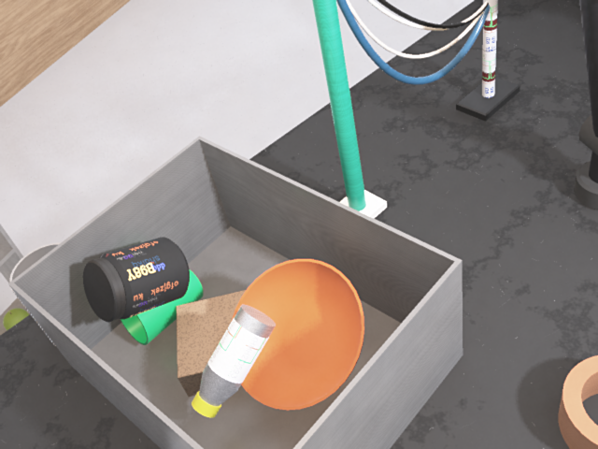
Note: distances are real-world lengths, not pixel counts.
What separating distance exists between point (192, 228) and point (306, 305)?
244mm

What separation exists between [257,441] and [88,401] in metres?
0.231

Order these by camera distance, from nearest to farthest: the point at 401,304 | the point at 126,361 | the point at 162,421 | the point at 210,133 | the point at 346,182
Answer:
the point at 162,421
the point at 401,304
the point at 126,361
the point at 346,182
the point at 210,133

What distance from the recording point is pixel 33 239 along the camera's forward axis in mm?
2410

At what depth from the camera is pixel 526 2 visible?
1.288 metres

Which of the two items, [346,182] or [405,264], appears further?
[346,182]

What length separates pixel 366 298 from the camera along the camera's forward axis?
0.843 metres

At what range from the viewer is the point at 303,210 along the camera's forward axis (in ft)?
2.653

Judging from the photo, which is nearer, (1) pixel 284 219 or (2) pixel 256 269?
(1) pixel 284 219

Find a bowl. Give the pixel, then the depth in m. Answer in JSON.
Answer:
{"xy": [304, 333], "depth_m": 0.761}

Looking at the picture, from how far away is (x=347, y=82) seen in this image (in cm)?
80.7

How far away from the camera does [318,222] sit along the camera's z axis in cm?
80.1

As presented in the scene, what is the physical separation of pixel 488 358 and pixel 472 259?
15.2cm

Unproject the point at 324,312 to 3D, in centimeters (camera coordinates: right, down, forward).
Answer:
(2.9, 10.1, 75.8)

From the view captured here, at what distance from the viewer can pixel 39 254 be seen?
87.4cm

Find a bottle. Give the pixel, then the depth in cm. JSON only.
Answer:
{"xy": [233, 359], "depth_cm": 69.9}

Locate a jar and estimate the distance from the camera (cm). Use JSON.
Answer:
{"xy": [135, 279], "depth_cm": 74.9}

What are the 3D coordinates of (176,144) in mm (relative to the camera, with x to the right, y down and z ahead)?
(-491, -319, 2660)

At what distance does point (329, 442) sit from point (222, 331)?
0.253 metres

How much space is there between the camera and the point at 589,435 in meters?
0.639
